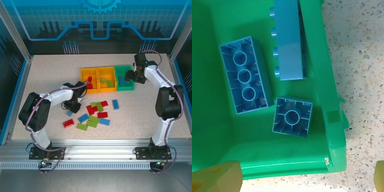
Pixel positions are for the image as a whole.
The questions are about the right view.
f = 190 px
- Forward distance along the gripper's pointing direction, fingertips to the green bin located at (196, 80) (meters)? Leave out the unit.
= 0.074
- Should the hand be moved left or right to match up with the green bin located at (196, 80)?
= left
